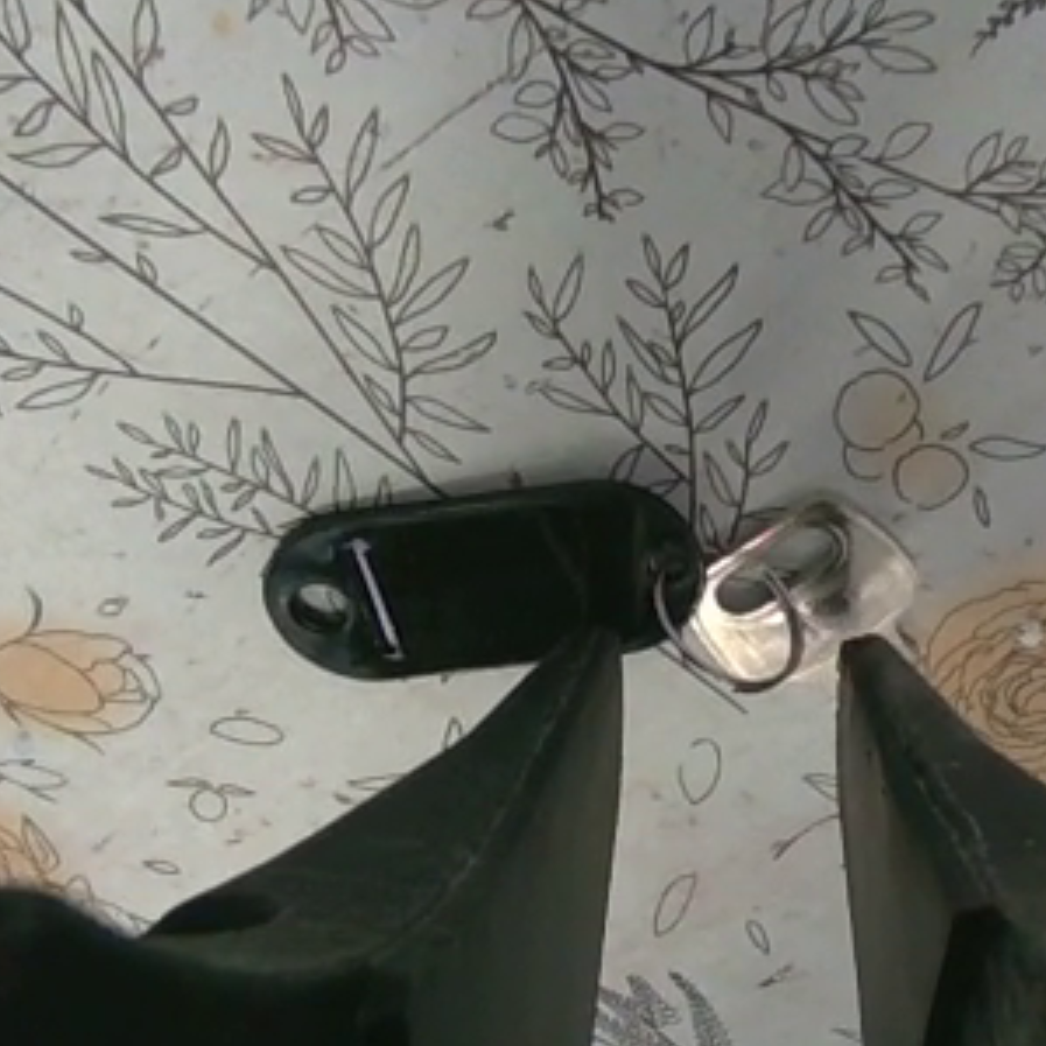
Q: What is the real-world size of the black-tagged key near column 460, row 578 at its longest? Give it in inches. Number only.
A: 1.9
